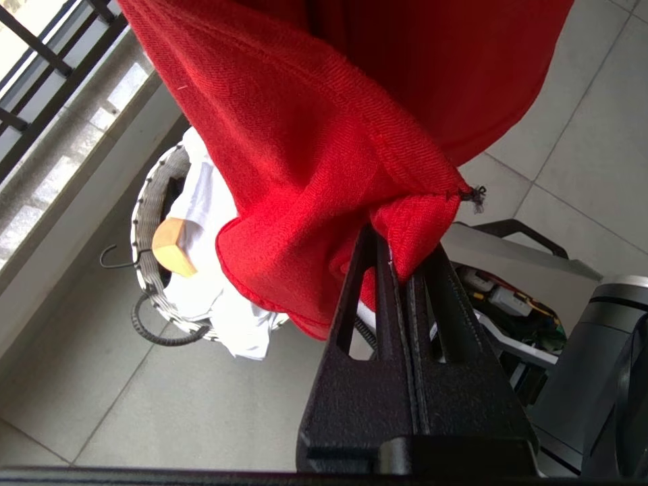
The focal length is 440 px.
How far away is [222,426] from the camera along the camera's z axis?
3.683 ft

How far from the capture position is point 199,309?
0.79m

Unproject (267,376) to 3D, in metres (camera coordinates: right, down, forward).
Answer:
(-0.141, 0.342, 1.141)

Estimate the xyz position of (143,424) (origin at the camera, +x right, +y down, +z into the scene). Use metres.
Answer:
(-0.440, 0.445, 1.110)

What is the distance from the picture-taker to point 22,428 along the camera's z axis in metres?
1.09

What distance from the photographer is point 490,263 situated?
2.926ft

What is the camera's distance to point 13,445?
1.08 meters

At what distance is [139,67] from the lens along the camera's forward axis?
0.93 meters

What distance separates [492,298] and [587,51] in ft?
2.59

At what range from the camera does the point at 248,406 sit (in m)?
1.13

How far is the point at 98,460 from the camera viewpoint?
42.01 inches

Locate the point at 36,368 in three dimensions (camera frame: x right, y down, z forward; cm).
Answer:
(-68.8, 30.1, 110.5)

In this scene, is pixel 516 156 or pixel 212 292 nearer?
pixel 212 292

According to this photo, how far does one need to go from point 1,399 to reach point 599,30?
183.0cm

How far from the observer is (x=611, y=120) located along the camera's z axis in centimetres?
118.9

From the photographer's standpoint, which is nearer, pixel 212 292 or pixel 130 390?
pixel 212 292

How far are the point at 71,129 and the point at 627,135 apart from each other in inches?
54.60

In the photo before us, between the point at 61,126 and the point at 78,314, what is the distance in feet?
1.53

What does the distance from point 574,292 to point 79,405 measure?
116.8cm

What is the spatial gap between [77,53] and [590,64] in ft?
4.16

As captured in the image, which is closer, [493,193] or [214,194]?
[214,194]
